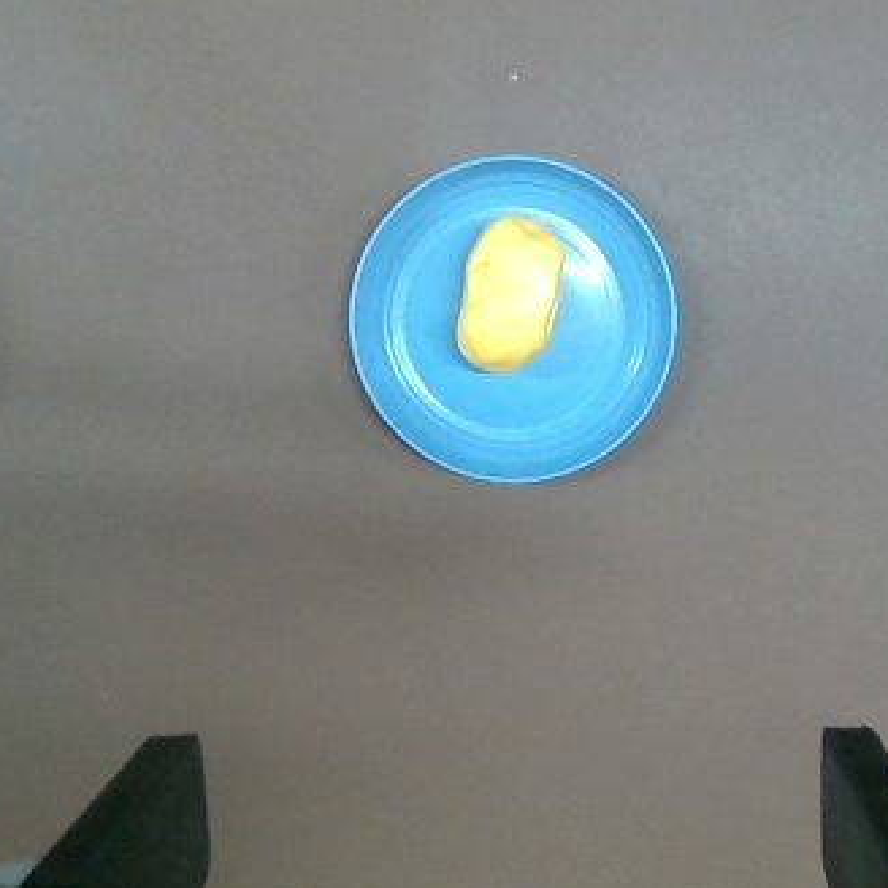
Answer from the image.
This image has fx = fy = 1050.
From this photo, how wide is the plate @ (542, 418)? Answer in a sentence.
That'd be about 199 mm.

